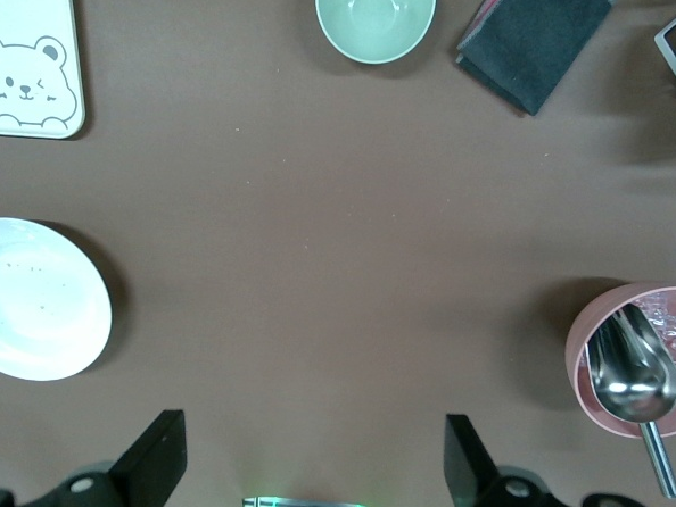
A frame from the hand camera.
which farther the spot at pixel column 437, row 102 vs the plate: The plate.
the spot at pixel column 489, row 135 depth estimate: 526 mm.
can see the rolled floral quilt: NO.
